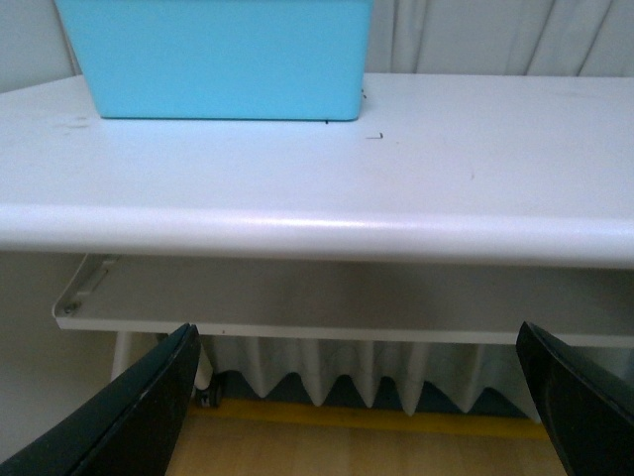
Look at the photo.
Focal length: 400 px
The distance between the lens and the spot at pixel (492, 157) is 31.1 centimeters.
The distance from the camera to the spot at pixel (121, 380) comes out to 7.7 centimeters.
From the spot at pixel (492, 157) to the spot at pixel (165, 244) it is 25.1 centimeters.
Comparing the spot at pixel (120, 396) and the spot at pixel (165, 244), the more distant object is the spot at pixel (165, 244).
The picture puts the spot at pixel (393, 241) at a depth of 21.6 centimeters.
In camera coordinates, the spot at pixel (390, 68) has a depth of 61.2 centimeters.
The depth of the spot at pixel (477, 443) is 83.0 centimeters.
